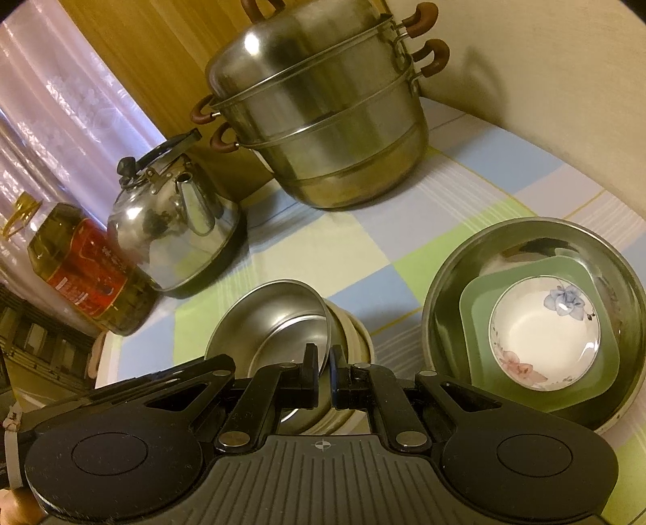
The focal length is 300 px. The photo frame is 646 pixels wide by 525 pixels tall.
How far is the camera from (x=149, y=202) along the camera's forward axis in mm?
400

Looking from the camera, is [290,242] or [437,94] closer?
[290,242]

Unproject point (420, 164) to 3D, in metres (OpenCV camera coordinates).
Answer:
(0.160, -0.175, 0.418)

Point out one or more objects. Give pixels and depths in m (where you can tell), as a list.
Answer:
- large steel bowl [452,291]: 0.254 m
- white floral bowl [541,335]: 0.201 m
- green square dish [477,299]: 0.251 m
- cream bowl [355,331]

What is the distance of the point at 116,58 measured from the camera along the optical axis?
0.34m

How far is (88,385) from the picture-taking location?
159.0cm

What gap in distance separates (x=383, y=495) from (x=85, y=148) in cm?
169.7

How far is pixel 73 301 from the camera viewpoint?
1.427 ft

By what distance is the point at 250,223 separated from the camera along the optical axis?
0.54m

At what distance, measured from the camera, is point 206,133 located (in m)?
0.46

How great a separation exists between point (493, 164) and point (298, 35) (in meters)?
0.30

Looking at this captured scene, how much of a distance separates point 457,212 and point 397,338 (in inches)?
6.87

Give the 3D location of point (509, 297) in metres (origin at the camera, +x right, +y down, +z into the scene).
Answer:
(0.169, 0.016, 0.223)

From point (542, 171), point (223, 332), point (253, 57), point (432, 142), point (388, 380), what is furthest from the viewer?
point (432, 142)

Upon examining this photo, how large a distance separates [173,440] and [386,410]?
51 mm

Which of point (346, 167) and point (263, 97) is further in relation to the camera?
point (346, 167)

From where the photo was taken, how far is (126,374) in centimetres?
46.4

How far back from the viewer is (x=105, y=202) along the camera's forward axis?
1281 mm
